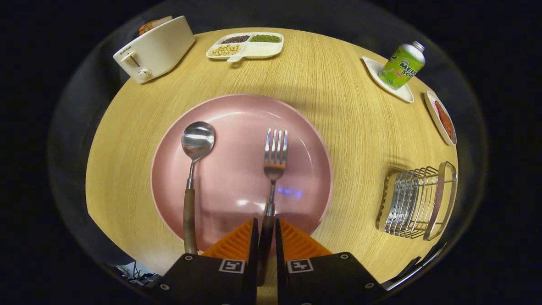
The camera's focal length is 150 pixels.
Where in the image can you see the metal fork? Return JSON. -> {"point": [274, 157]}
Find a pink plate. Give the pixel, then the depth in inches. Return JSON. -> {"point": [240, 113], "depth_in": 7.1}
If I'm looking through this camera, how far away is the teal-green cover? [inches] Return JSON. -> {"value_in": null}
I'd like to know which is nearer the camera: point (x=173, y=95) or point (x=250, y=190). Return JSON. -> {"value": "point (x=250, y=190)"}
